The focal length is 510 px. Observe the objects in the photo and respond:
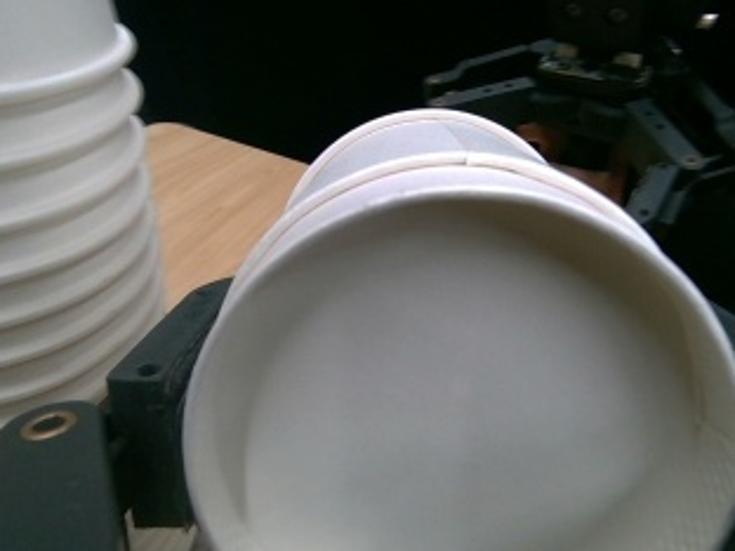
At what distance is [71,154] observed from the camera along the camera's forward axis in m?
0.117

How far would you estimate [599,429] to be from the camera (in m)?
0.070

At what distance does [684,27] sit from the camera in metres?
0.217

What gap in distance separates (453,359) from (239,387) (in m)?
0.030

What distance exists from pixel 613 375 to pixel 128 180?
124mm

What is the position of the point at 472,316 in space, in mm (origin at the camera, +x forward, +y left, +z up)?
(70, -14, -6)

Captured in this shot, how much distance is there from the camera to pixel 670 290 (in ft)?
0.208

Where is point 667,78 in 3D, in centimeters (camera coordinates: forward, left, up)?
(21.2, -12.7, 8.3)

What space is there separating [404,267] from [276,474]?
0.118 feet

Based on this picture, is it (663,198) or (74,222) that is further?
(663,198)

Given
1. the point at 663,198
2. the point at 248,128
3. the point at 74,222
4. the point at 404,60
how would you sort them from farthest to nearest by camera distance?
1. the point at 248,128
2. the point at 404,60
3. the point at 663,198
4. the point at 74,222

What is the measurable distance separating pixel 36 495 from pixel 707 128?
23.3cm

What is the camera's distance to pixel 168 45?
1.333 meters

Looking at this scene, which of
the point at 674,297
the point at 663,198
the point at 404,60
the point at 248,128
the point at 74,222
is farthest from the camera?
the point at 248,128

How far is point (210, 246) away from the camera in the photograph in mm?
457

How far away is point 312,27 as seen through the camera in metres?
1.152

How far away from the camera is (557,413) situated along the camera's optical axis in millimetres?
70

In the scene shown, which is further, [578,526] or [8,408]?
[8,408]

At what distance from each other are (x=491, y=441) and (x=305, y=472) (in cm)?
2.7

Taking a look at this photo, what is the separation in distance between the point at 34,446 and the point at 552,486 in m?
0.067

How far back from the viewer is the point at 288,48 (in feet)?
3.930

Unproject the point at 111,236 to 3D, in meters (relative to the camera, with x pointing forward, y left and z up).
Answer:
(0.131, 0.065, 0.010)

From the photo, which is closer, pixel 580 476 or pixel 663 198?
pixel 580 476
